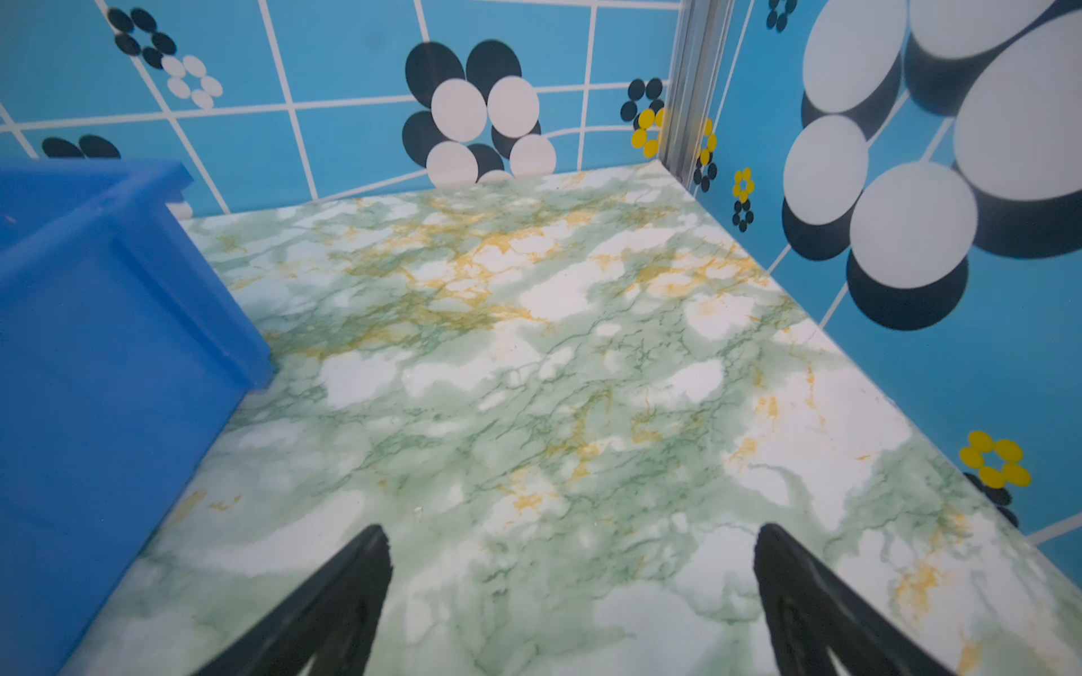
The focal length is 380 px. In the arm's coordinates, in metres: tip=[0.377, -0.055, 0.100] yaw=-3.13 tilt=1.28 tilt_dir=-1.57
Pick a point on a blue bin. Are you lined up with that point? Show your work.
Blue bin: at (133, 350)
Spot straight below the gripper: (556, 636)
Offset right in the image ≈ -0.182 m
Offset up in the image ≈ 0.077 m
Image right, in the arm's axes = (cos(yaw), sin(yaw)) = (cos(-3.13), sin(-3.13)) = (-1.000, -0.012)
Image up, in the arm's axes = (-sin(yaw), cos(yaw)) = (0.012, -1.000)
Move = offset right · image right + offset up · image up = -0.182 · (-1.000, -0.012) + 0.077 · (0.012, -1.000) = (0.183, -0.075) m
Target = tip + move = (0.377, -0.055) + (0.183, -0.075) = (0.560, -0.130) m
Length of the move = √(0.183² + (-0.075)²) = 0.198 m
Lined up (within 0.02 m)? 0.198 ≥ 0.02, so no
